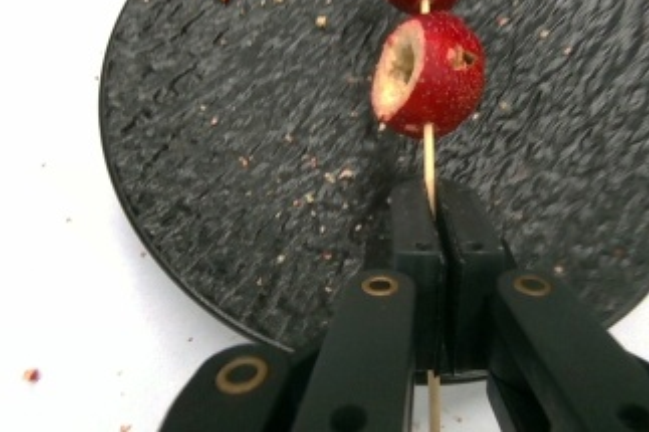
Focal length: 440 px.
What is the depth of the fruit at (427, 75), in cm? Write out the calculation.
Actual size ≈ 2.5 cm
Opposite edges: (427, 15), (427, 123)
Apparent size = 123 − 15 = 108 px
Depth = focal length × actual size ÷ apparent size = 440 × 2.5 ÷ 108 = 10.2 cm
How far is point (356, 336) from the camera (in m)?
0.060
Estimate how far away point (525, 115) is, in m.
0.165
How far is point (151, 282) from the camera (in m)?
0.140
